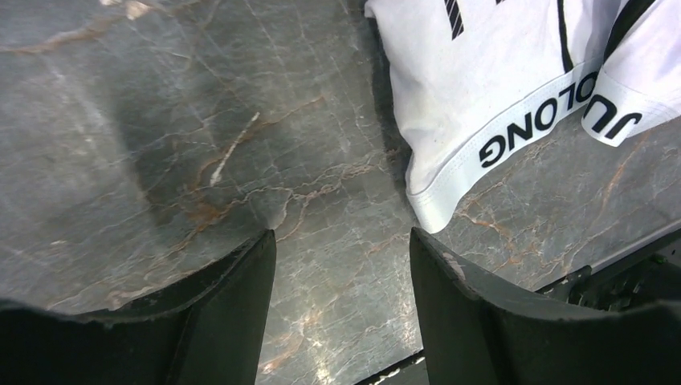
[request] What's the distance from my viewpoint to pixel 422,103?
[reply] about 14.4 cm
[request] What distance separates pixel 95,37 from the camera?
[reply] about 10.5 cm
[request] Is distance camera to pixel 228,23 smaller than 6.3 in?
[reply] yes
